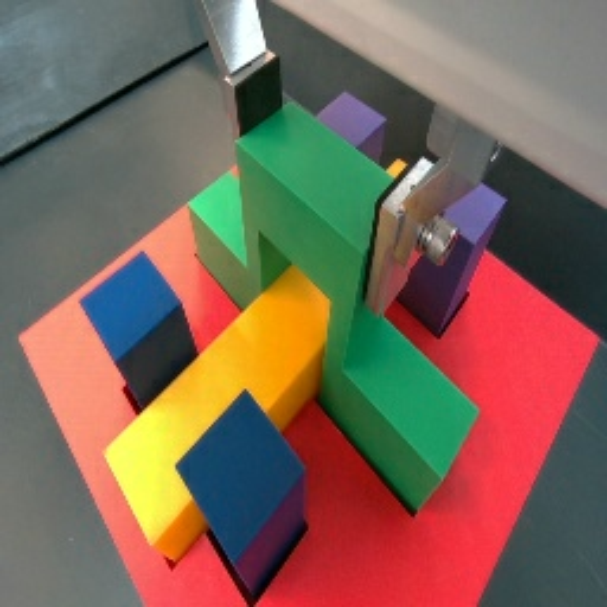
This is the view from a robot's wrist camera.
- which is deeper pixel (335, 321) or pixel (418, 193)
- pixel (335, 321)
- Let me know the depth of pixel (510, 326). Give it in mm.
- 206mm
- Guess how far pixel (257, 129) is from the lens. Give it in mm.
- 148mm
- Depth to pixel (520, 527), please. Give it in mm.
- 210mm
